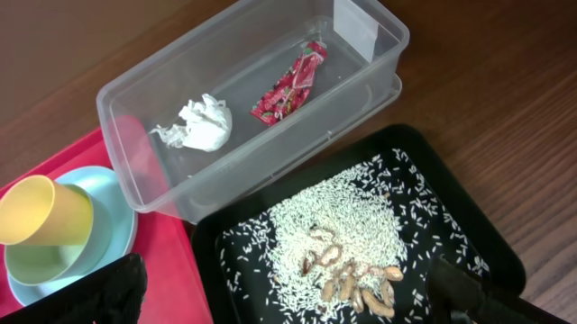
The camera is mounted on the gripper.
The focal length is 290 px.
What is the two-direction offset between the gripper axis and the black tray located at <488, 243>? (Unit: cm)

right: 18.5 / down: 10.8

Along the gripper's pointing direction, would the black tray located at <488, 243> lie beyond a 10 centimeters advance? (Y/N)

Y

